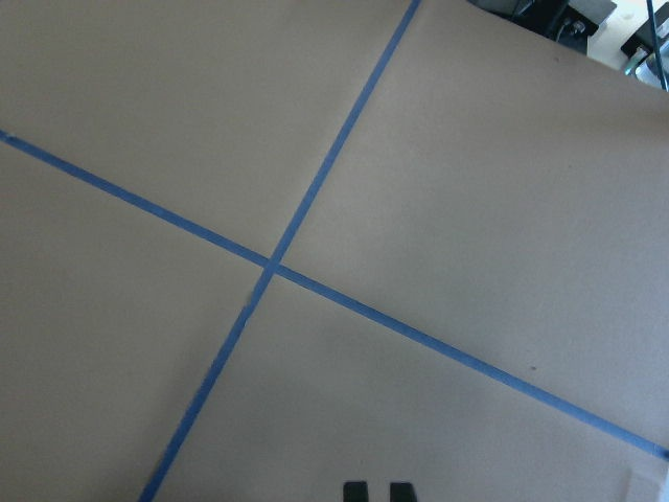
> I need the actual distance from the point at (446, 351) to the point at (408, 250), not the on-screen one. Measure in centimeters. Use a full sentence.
A straight line from the point at (446, 351) to the point at (408, 250) would be 10.3 centimeters long.
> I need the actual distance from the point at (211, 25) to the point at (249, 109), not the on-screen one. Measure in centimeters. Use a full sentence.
A straight line from the point at (211, 25) to the point at (249, 109) would be 11.6 centimeters long.
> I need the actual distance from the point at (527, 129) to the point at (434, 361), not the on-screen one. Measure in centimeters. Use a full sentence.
A straight line from the point at (527, 129) to the point at (434, 361) would be 28.5 centimeters long.
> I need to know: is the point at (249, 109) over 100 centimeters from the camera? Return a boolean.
False
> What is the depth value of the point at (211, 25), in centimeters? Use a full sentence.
The camera is separated from the point at (211, 25) by 53.7 centimeters.
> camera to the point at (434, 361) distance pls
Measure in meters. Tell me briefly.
The point at (434, 361) is at a depth of 0.443 meters.
